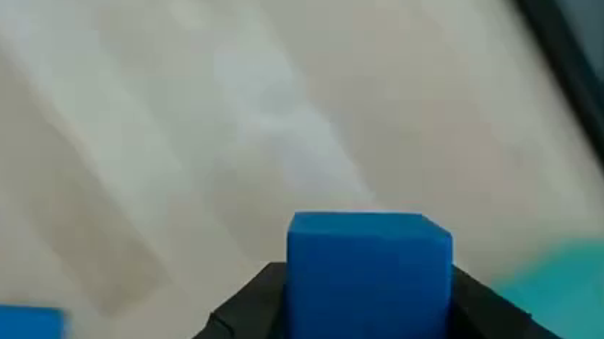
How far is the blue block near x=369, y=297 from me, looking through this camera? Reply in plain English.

Seen from the camera, the blue block near x=369, y=297 lies at a depth of 78mm.

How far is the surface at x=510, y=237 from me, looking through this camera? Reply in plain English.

Seen from the camera, the surface at x=510, y=237 lies at a depth of 330mm.

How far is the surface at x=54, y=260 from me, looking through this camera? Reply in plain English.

Seen from the camera, the surface at x=54, y=260 lies at a depth of 280mm.

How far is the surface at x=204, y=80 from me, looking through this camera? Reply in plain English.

Seen from the camera, the surface at x=204, y=80 lies at a depth of 299mm.

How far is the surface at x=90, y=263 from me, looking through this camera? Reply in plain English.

Seen from the camera, the surface at x=90, y=263 lies at a depth of 284mm.

